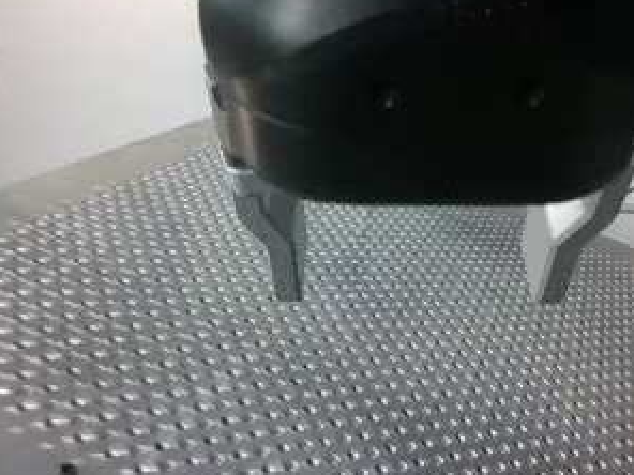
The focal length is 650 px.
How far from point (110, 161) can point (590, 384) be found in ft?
1.687

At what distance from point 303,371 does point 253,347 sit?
0.041 metres

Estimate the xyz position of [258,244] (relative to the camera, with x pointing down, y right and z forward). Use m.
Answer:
(0.007, -0.055, 0.617)

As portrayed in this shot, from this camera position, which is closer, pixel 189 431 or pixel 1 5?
pixel 189 431

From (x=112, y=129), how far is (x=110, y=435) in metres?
1.452

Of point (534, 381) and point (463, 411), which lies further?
point (534, 381)

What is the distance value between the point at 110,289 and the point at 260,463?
0.633 ft

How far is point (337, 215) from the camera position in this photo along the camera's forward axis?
2.349 feet

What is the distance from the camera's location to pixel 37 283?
0.495m

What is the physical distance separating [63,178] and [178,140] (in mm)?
173

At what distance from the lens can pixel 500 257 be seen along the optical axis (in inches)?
28.31

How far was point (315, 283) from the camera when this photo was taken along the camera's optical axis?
1.910 ft

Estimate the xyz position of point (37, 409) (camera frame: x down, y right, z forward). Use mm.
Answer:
(100, -161, 392)

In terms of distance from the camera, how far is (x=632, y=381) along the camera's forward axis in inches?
22.01

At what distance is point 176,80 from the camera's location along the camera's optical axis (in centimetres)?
159.1

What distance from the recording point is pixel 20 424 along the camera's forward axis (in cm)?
38.0

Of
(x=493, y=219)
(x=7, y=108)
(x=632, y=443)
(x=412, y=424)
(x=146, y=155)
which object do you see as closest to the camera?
(x=412, y=424)

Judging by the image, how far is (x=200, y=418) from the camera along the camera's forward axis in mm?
413

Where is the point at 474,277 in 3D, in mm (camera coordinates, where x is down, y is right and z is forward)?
(41, 163, 663)

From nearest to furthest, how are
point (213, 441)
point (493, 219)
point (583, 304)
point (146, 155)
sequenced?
point (213, 441)
point (583, 304)
point (146, 155)
point (493, 219)

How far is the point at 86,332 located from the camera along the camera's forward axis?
46.0 centimetres

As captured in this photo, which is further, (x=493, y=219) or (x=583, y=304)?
(x=493, y=219)

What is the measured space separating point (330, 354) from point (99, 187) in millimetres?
293
